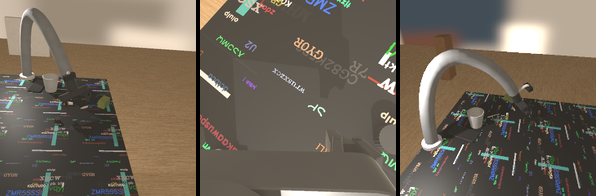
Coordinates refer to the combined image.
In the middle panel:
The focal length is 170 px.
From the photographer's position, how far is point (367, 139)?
6.86 inches

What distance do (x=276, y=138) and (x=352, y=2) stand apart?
192 mm

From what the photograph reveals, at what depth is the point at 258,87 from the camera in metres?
0.204

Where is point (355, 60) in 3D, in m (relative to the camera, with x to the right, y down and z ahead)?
(0.067, -0.044, 0.197)

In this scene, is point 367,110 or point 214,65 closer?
point 367,110

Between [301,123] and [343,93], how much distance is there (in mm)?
57

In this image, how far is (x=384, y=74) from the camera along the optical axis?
189 millimetres

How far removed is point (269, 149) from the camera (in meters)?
0.184

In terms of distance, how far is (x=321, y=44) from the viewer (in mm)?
208

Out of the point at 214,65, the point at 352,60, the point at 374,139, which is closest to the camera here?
the point at 374,139

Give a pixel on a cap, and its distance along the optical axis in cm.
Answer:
[392,139], 15.5 cm

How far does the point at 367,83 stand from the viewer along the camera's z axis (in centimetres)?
18.9

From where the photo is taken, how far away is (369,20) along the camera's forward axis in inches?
8.17

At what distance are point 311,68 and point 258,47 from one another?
2.98 inches

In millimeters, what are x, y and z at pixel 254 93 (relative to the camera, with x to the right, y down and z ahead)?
(-53, -6, 203)

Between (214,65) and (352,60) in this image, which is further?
(214,65)

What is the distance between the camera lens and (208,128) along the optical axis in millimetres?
199

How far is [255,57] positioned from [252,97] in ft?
0.174
